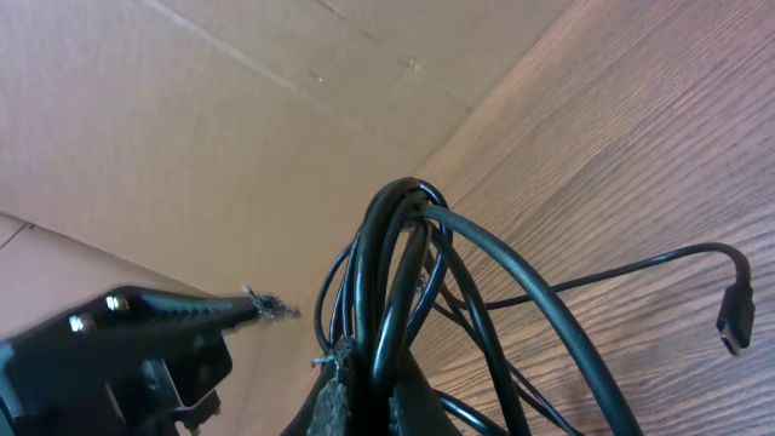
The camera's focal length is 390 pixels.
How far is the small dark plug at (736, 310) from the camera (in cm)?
21.8
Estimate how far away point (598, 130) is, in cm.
36.5
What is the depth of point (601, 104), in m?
0.376
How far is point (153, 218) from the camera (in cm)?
84.9
